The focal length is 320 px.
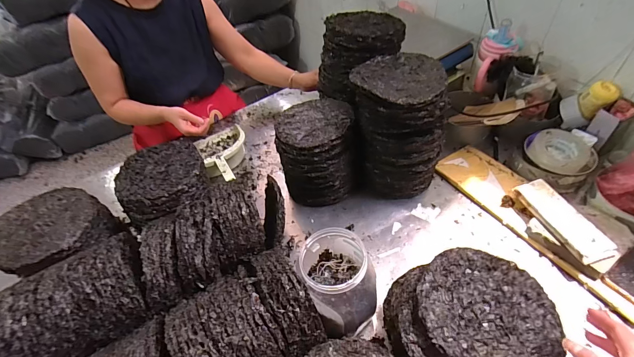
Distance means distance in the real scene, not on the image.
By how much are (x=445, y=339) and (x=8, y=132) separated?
2487 millimetres

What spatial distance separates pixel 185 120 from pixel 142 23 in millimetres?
291

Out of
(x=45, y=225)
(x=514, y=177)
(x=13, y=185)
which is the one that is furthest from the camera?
(x=13, y=185)

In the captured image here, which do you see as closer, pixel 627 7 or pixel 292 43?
pixel 627 7

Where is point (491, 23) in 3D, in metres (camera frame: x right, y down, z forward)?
(0.536, -0.476, 0.977)

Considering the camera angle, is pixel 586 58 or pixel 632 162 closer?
pixel 632 162

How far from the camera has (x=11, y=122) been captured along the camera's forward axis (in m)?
1.834

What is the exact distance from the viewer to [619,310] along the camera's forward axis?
598 millimetres

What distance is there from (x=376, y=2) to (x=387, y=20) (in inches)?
27.01

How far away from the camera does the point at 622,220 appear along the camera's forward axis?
676 millimetres

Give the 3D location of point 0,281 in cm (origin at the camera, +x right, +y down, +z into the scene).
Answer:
(-79.9, 26.1, 80.2)

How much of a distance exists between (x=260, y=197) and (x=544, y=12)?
2.996ft

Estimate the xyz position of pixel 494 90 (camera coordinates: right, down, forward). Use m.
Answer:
(0.510, -0.253, 0.914)

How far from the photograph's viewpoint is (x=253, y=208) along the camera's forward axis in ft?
2.053

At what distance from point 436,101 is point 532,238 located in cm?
37.2

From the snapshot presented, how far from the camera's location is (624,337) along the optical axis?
334 mm

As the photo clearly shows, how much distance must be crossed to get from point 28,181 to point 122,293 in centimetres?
200.5

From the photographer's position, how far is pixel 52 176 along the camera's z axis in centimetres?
201.5

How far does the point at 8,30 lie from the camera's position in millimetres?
1644

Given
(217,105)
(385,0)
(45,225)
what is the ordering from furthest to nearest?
(385,0) → (217,105) → (45,225)

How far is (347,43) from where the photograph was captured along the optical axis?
0.756m

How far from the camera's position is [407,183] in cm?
77.7
